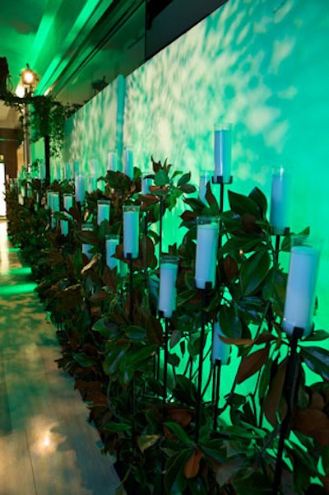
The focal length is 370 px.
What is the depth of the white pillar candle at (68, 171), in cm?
281.0
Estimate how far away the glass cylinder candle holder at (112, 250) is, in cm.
139.2
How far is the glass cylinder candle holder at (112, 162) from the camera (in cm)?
195.8
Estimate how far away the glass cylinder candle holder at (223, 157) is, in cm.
111.8
